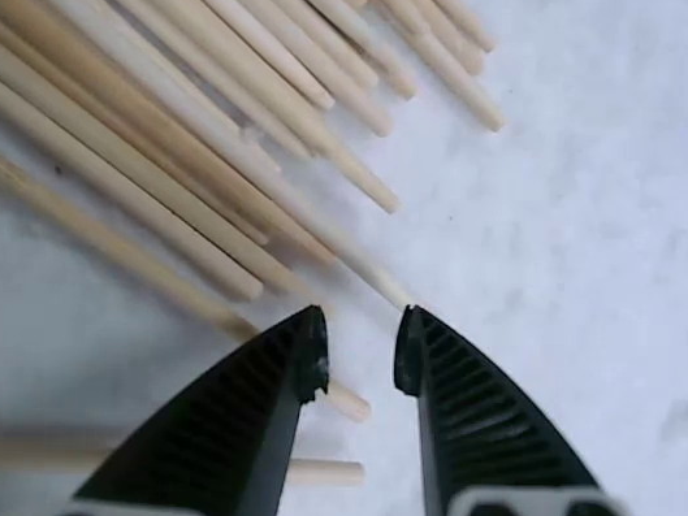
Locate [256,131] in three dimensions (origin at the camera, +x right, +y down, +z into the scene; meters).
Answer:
(-0.021, -0.030, 0.143)

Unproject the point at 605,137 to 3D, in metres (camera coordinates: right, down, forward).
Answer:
(0.081, -0.038, 0.179)

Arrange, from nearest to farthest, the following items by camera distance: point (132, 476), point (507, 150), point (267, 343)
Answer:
point (132, 476) → point (267, 343) → point (507, 150)

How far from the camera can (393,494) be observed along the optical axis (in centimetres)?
16.1

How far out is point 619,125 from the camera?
0.593 feet

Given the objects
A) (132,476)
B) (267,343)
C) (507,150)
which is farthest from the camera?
(507,150)

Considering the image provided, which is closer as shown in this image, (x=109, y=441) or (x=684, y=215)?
(x=109, y=441)

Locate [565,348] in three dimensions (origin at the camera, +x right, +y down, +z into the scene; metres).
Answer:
(0.067, 0.028, 0.175)

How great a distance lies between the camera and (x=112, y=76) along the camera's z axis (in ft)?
0.424

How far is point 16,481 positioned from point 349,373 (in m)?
0.079

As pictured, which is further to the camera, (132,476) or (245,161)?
(245,161)

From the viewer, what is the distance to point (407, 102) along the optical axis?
159mm

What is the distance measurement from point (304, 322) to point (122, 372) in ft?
0.147

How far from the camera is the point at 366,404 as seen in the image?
0.504 feet

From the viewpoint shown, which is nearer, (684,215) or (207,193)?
(207,193)

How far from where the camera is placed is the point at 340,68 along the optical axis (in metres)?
0.146

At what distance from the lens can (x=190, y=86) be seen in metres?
0.136

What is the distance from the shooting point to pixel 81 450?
5.26 inches

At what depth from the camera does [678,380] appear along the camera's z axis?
19.0 cm

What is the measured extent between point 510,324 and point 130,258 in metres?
0.104

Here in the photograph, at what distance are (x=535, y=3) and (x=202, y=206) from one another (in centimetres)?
11.3

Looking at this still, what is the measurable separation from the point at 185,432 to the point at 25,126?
7.6cm

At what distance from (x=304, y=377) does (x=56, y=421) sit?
57 mm
